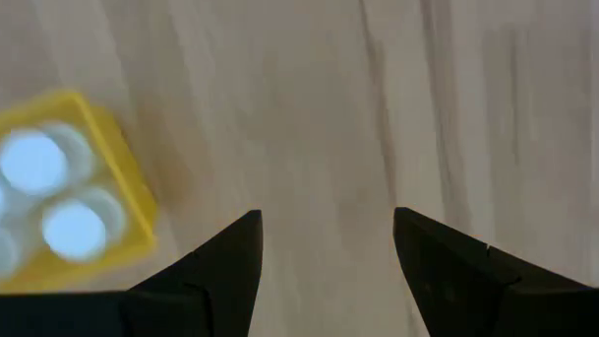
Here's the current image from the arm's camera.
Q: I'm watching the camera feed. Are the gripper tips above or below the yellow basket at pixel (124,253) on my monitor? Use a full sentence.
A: In the photo, the gripper tips are above the yellow basket at pixel (124,253).
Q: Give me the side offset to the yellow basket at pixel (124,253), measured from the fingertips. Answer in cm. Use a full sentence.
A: Taken left-right from the claw, the yellow basket at pixel (124,253) is located 12.7 cm left.
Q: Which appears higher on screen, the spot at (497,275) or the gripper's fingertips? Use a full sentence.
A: In the image, the gripper's fingertips appear higher than the spot at (497,275).
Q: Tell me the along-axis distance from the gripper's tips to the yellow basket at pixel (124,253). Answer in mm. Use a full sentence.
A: The remaining forward travel before the fingers are even with the yellow basket at pixel (124,253) is 83 mm.
